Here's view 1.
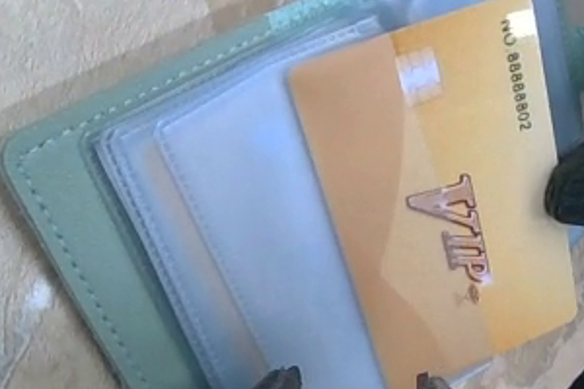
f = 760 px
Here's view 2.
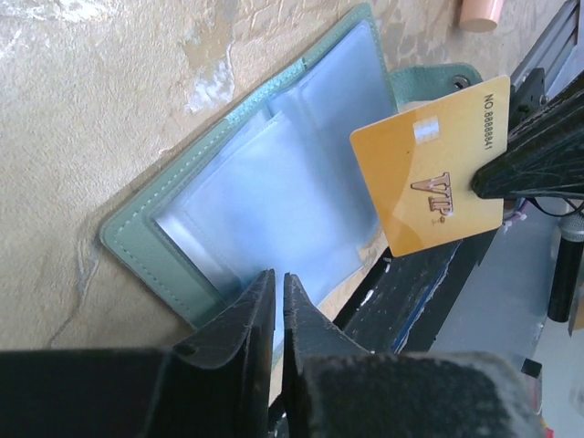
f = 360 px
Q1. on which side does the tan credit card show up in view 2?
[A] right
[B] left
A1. A

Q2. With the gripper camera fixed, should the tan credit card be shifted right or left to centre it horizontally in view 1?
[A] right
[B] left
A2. B

